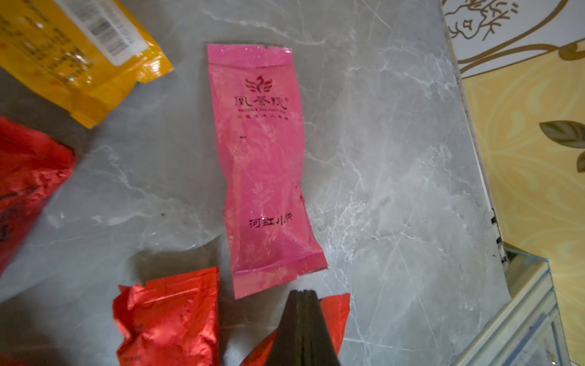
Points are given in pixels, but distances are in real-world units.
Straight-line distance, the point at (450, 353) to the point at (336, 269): 18.7 cm.
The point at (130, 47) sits 10.3 cm from the camera.
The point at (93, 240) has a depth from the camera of 11.9 cm.
